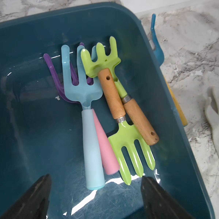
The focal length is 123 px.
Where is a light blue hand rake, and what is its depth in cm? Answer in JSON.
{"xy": [89, 132], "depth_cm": 17.5}
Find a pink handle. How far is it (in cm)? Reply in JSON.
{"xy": [103, 150], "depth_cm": 17.9}
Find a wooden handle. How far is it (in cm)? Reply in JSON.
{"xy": [112, 94], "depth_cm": 20.0}
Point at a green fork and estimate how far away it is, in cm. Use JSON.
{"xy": [131, 145], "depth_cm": 22.1}
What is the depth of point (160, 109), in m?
0.179
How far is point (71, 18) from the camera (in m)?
0.170
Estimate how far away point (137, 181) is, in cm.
22.3
